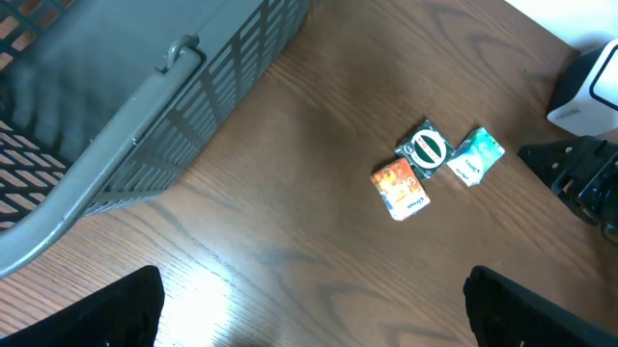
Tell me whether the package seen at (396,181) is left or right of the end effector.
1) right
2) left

1

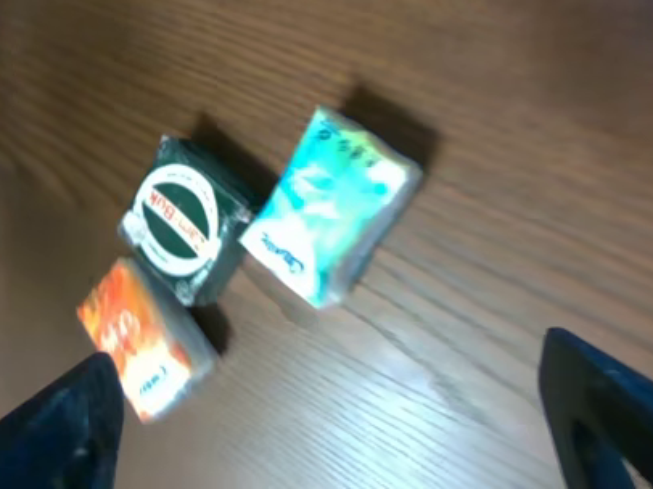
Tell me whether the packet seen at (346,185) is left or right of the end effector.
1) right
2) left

1

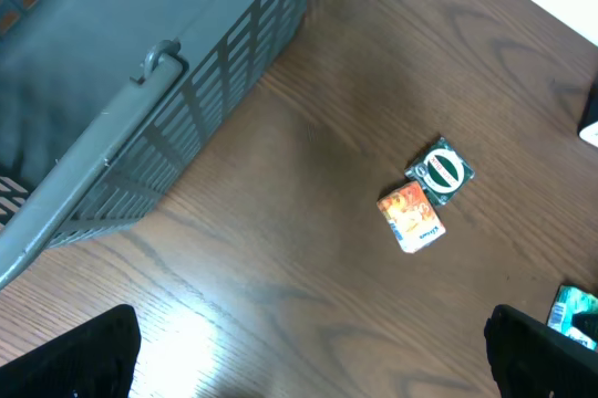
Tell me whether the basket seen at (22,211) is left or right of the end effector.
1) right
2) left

2

